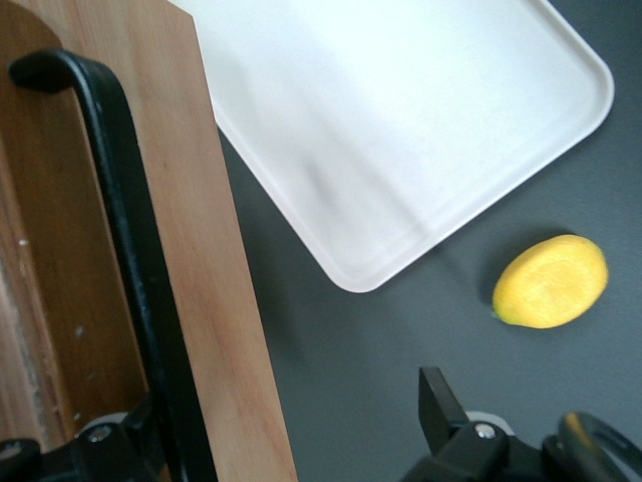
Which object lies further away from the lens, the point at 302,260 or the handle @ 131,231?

point at 302,260

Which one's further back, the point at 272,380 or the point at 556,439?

point at 272,380

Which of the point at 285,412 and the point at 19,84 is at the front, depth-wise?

point at 19,84

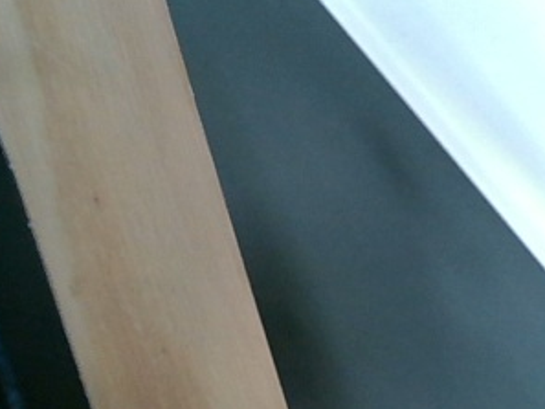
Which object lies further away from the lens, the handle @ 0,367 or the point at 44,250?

point at 44,250

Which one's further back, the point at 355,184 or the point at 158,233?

point at 355,184

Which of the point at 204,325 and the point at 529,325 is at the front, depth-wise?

point at 204,325

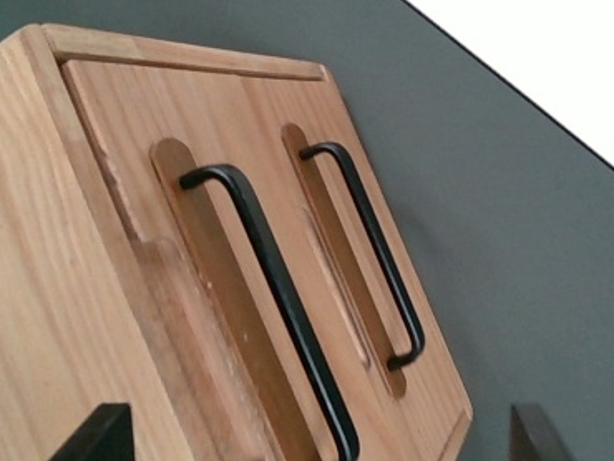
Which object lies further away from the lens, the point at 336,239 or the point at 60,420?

point at 336,239

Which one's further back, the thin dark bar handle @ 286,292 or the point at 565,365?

point at 565,365

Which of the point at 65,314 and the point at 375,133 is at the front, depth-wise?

point at 65,314

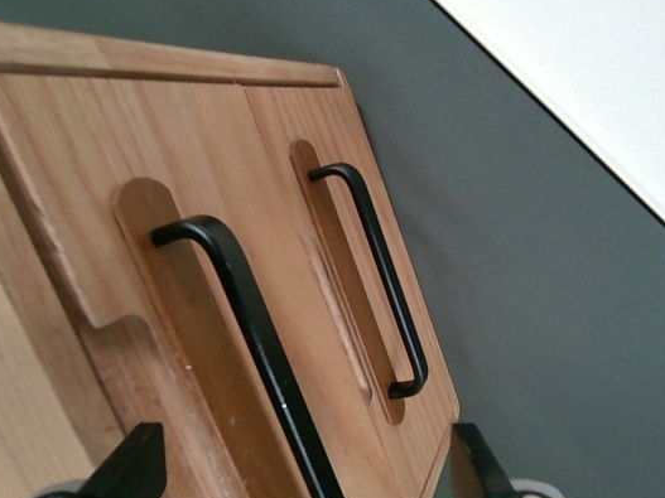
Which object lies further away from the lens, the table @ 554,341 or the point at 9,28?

table @ 554,341

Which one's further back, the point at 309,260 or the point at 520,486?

point at 309,260

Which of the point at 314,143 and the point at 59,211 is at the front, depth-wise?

point at 59,211

